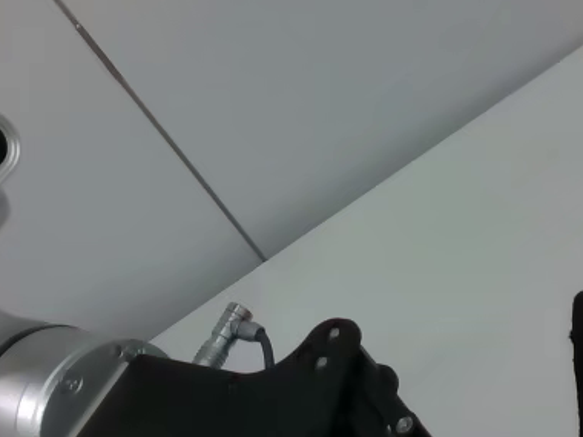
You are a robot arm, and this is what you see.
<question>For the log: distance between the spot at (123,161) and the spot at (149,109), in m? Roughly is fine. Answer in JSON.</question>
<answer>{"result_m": 0.04}</answer>
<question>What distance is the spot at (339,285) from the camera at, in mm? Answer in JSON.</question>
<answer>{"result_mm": 629}</answer>
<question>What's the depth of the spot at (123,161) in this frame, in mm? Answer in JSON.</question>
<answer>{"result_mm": 628}</answer>
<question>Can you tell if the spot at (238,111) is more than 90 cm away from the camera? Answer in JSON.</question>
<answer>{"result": false}</answer>
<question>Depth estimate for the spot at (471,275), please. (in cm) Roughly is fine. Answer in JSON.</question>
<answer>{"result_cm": 57}</answer>
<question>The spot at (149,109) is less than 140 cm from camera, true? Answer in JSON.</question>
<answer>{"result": true}</answer>
